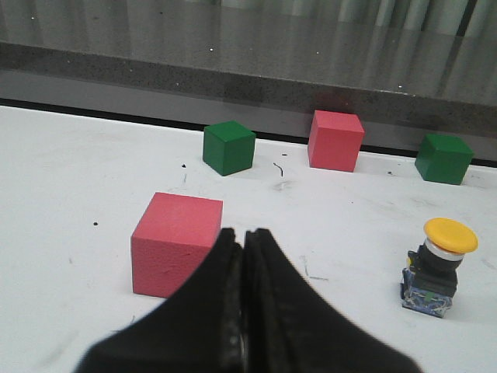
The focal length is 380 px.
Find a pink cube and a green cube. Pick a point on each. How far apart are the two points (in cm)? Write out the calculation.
Pink cube: pixel (175, 235), depth ≈ 27.9 cm
Green cube: pixel (228, 141), depth ≈ 45.0 cm
Difference across the image ≈ 8.6 cm
Depth difference = 45.0 - 27.9 = 17.1 cm
Distance = sqrt(difference across the image^2 + depth difference^2) = sqrt(8.6^2 + 17.1^2) = 19.1 cm
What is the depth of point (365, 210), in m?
0.441
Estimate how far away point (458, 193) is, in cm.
49.6
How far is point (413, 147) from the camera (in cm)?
56.8
